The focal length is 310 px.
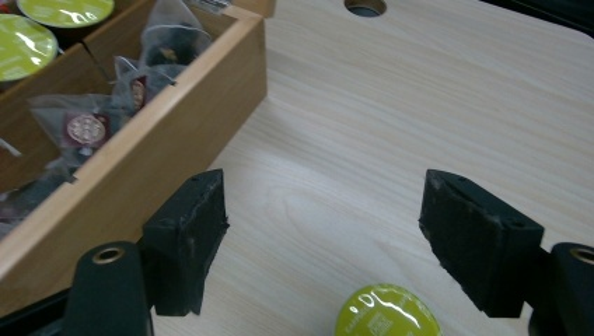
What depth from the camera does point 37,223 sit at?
124 millimetres

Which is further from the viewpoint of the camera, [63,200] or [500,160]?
[500,160]

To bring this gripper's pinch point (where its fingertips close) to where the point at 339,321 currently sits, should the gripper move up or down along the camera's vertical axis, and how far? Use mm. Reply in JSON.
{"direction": "down", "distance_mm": 68}

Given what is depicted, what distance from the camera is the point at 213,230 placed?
8.4cm

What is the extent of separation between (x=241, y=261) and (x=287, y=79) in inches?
6.61

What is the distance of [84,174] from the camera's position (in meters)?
0.137

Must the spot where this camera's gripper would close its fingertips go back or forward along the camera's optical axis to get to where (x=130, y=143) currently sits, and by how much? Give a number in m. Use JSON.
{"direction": "forward", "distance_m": 0.034}

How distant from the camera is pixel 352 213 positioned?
0.214 meters

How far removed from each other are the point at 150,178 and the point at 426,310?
161 millimetres

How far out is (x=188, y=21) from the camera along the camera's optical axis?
200 mm

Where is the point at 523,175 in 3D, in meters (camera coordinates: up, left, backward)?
(-0.006, -0.178, -0.238)

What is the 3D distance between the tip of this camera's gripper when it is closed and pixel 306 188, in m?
0.111

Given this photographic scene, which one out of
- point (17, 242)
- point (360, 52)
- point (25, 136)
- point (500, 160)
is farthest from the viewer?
point (360, 52)

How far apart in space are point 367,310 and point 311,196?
8.9cm

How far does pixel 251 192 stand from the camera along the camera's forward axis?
0.219 metres

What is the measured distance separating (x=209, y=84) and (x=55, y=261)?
117 millimetres

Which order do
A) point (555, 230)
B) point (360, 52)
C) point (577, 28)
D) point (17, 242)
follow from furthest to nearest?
point (577, 28) → point (360, 52) → point (555, 230) → point (17, 242)

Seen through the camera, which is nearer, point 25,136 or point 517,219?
point 517,219

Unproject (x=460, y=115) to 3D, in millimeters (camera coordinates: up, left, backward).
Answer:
(46, -145, -268)

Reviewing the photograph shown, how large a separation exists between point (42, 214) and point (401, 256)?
193mm

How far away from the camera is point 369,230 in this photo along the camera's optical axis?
0.683 ft

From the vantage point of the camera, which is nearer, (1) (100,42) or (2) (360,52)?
(1) (100,42)

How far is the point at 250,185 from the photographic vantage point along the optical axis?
222 millimetres

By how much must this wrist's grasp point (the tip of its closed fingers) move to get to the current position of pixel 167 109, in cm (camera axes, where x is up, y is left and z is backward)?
(3.7, 7.6, -4.7)

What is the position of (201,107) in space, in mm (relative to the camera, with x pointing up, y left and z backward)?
(37, 58, -185)

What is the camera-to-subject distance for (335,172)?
0.758 feet
